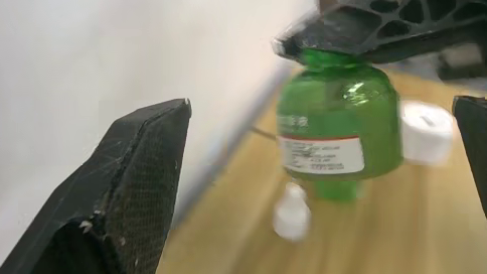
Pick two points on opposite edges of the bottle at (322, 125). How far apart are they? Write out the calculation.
Real size ≈ 4.4 cm
Edge pixels: (276, 129), (399, 121)
Size in pixels = √((399 - 276)² + (129 - 121)²) = 123 px
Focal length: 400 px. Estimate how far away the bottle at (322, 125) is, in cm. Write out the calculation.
Distance from the camera = focal length · real size / size in pixels = 400 · 4.4 / 123 = 14.3 cm
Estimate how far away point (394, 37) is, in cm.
13.3
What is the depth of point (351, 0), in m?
0.132
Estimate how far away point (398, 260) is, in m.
0.306
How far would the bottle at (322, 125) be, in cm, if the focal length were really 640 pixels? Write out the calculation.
Distance from the camera = focal length · real size / size in pixels = 640 · 4.4 / 123 = 22.9 cm
